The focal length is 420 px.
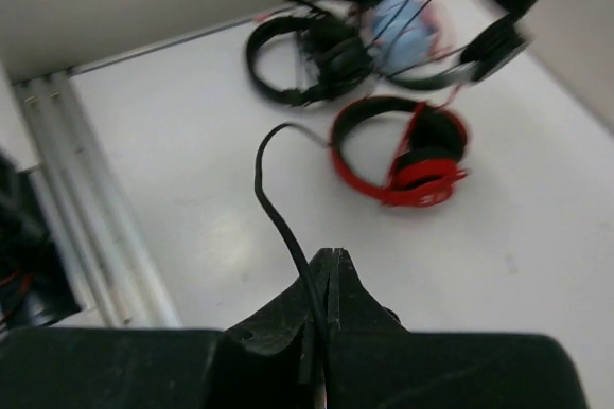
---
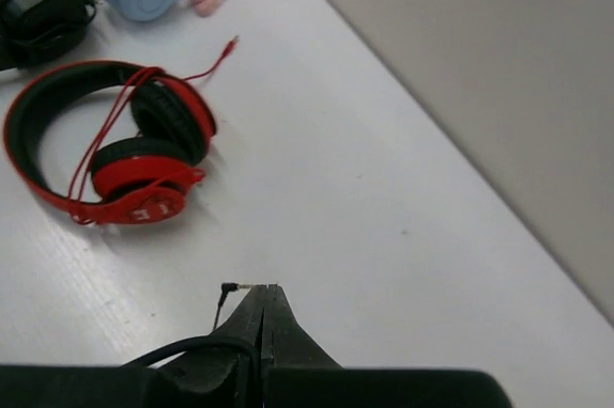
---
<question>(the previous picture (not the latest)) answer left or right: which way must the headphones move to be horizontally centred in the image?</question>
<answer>left</answer>
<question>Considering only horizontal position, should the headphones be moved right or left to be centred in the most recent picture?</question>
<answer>right</answer>
